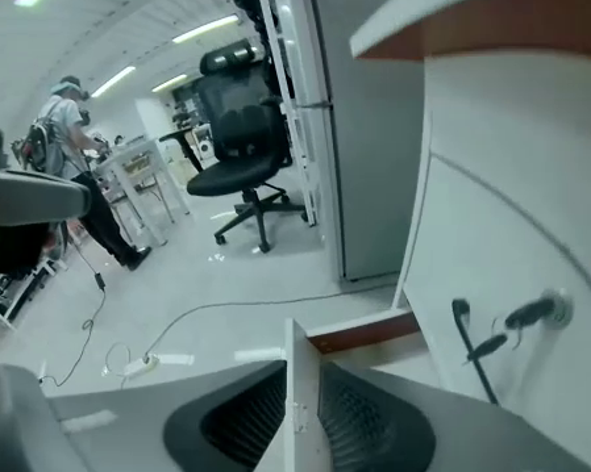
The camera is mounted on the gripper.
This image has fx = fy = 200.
The image puts the spot at pixel column 257, row 293 at a depth of 0.913 meters.
The spot at pixel column 296, row 214 has a depth from the camera of 1.418 meters.
The distance separating the spot at pixel column 253, row 103 and the spot at pixel column 254, row 232 is roughly 0.829 meters.
